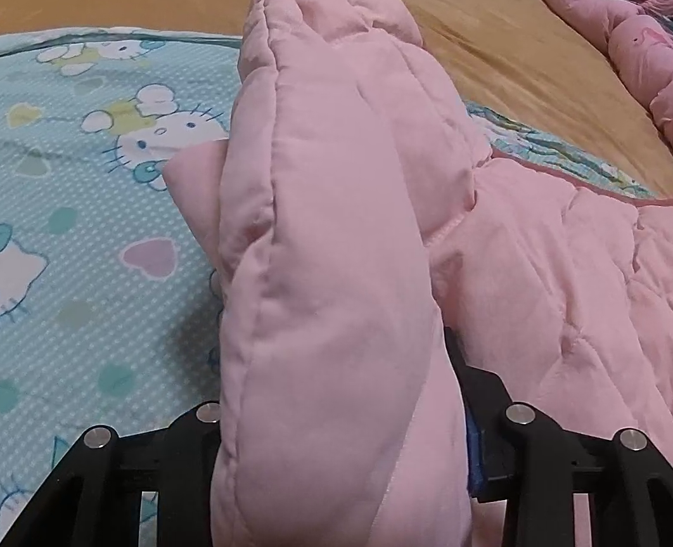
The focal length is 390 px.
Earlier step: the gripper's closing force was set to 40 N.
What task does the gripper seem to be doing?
It seems to be handling or folding a piece of soft padded fabric.
Which of the spot at pixel (33,193) and the pink quilted padded garment at pixel (585,273) is at the front, depth-wise?
the pink quilted padded garment at pixel (585,273)
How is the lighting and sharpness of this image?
The scene is lit well enough to see clearly, though the image looks a little soft.
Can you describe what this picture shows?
A black gripper holds up a fold of pink quilted fabric above a light blue Hello Kitty cloth, with a tan surface and more pink material behind.
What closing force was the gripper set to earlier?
40 N
